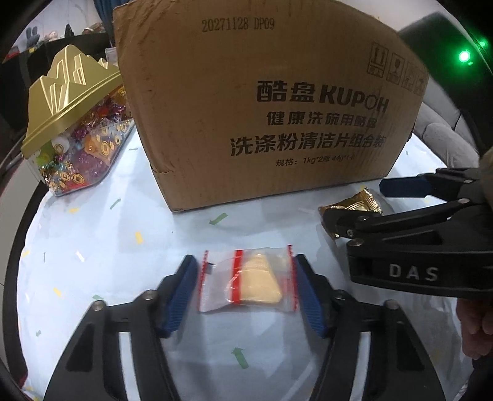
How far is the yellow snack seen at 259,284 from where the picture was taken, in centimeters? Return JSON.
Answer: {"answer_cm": 10.6}
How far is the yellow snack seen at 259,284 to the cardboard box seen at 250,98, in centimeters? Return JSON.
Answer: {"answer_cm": 10.4}
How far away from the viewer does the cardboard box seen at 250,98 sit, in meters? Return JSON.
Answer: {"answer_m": 0.086}
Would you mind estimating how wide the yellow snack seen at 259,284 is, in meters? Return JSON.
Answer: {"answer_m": 0.022}
